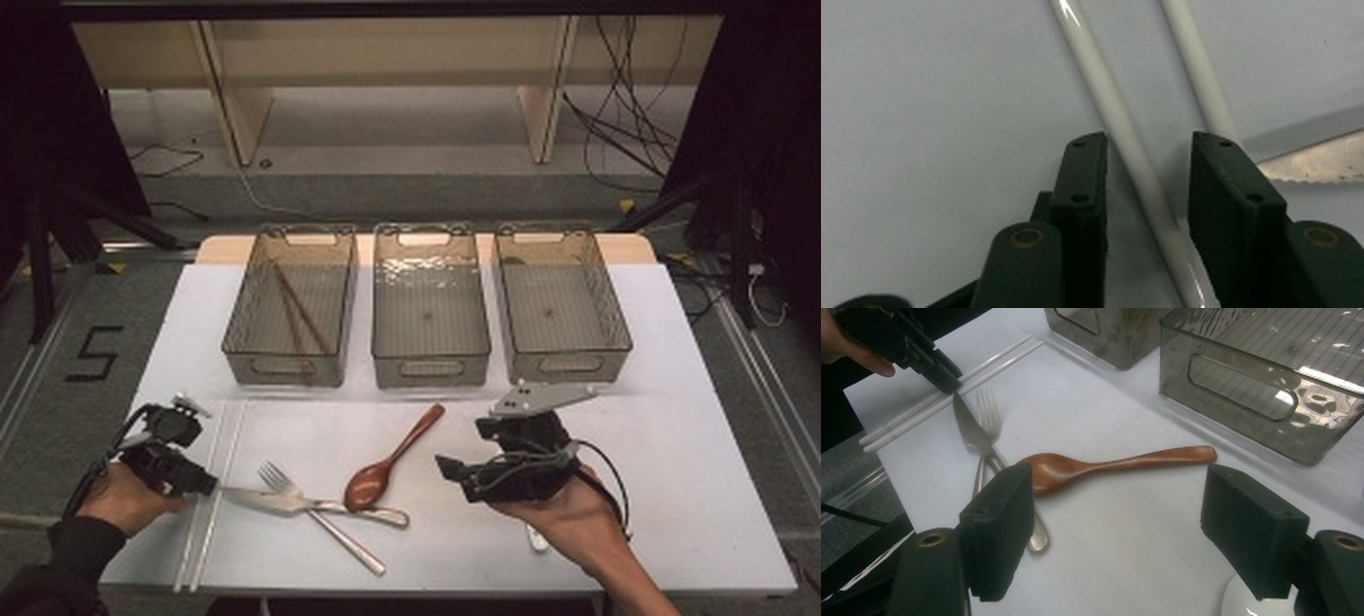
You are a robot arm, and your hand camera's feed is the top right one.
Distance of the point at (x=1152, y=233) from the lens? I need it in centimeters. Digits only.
10.9
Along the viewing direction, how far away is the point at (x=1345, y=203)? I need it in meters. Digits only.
0.108
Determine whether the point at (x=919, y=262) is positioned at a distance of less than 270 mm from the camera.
Yes.
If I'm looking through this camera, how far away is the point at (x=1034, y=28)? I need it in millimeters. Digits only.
104
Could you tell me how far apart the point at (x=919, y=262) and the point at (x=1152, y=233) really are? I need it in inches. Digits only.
2.3
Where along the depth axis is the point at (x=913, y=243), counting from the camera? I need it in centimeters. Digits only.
11.0
